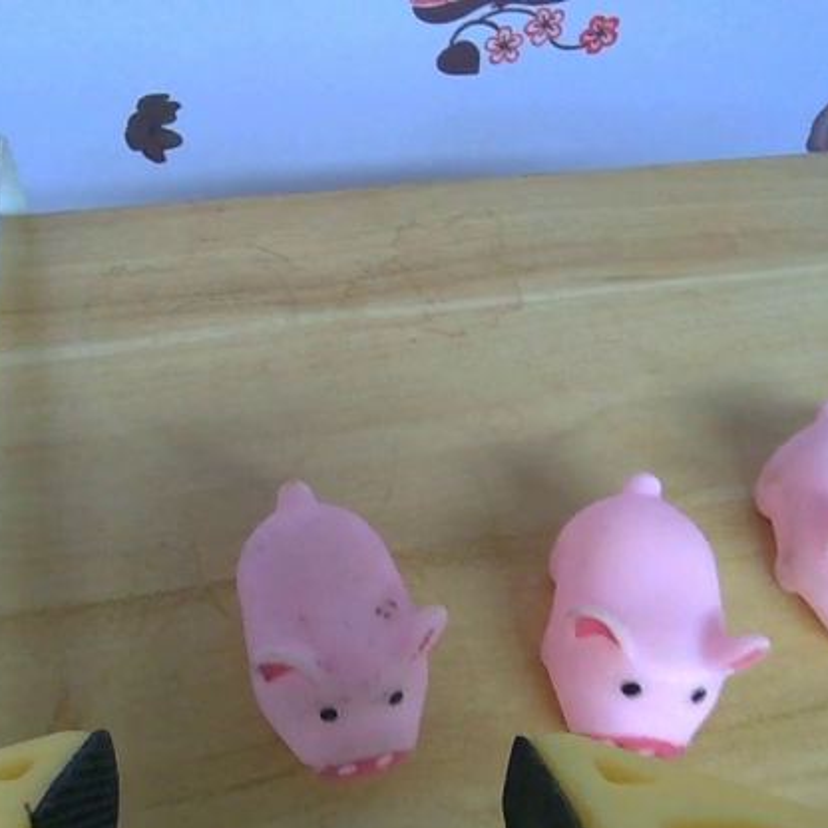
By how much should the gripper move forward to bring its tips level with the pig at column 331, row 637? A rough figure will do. About 3 centimeters
